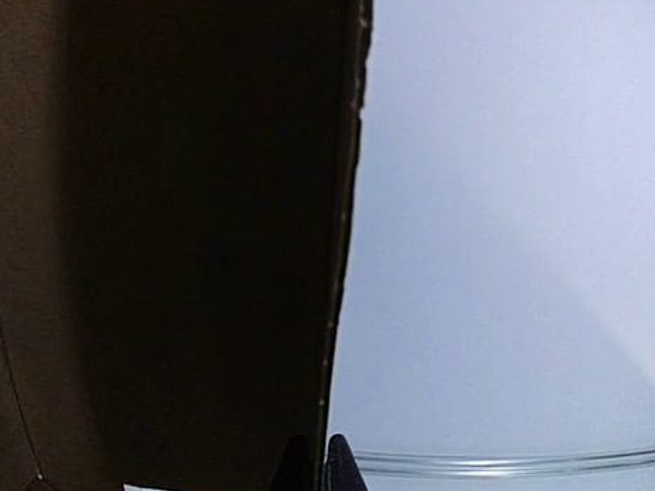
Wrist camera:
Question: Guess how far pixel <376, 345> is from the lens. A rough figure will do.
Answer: approx. 29 inches

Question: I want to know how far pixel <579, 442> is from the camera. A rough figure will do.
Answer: approx. 31 inches

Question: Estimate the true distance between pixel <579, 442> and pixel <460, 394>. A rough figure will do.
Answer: approx. 12 inches

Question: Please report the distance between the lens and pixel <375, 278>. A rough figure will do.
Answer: approx. 27 inches

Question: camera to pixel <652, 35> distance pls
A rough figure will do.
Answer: approx. 21 inches

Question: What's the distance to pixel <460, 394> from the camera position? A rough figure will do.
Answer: approx. 30 inches

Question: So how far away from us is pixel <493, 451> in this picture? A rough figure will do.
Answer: approx. 31 inches

